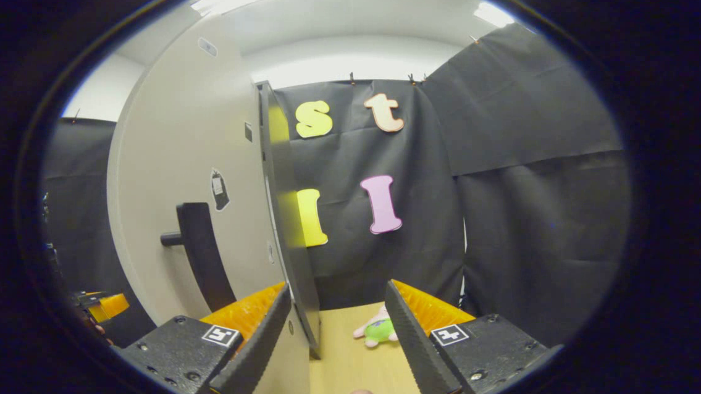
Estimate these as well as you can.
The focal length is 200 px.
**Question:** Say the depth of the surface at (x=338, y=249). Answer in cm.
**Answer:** 88.5 centimetres

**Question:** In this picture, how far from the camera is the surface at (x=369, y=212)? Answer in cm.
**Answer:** 91.7 centimetres

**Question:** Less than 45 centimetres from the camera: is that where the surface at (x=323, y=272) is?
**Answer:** no

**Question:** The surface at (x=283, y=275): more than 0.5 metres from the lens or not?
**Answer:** no

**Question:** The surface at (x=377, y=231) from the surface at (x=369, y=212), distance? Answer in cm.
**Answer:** 10.8 centimetres

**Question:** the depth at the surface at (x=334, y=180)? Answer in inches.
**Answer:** 36.7 inches

